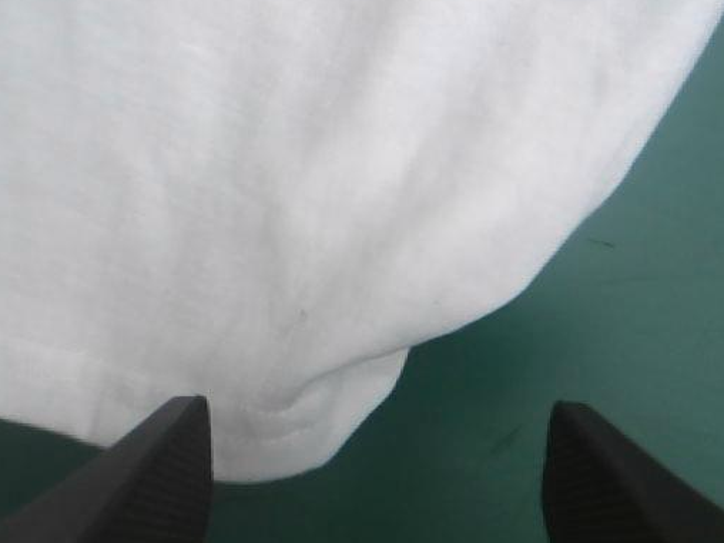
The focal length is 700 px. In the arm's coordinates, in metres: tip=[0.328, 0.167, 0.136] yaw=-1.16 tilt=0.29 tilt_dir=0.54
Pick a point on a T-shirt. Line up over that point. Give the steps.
T-shirt: at (274, 141)
Where the gripper would land: (383, 391)
Gap right in the image: about -0.026 m
Gap up in the image: about 0.056 m
Image right, in the arm's axes = (cos(yaw), sin(yaw)) = (cos(-1.16), sin(-1.16)) = (0.399, -0.917)
Image up, in the arm's axes = (-sin(yaw), cos(yaw)) = (0.917, 0.399)
Move = gap right * image right + gap up * image up = -0.026 * (0.399, -0.917) + 0.056 * (0.917, 0.399) = (0.041, 0.046) m
New position = tip + move = (0.328, 0.167) + (0.041, 0.046) = (0.369, 0.213) m
Length of the move = sqrt(0.041^2 + 0.046^2) = 0.062 m
Lined up before moving (within 0.02 m)? 0.062 >= 0.02, so no
